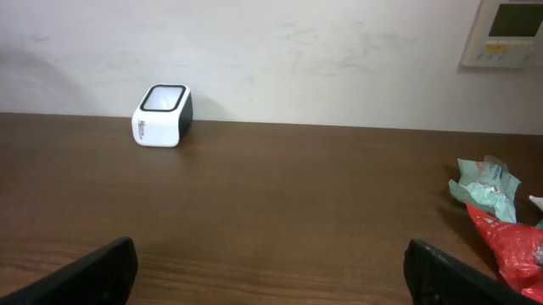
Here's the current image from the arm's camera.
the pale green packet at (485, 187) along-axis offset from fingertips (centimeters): 23
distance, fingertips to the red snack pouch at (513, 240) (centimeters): 32
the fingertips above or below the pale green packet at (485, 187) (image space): below
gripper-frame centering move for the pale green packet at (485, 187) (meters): 0.28 right and 0.12 down
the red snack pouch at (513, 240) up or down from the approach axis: down
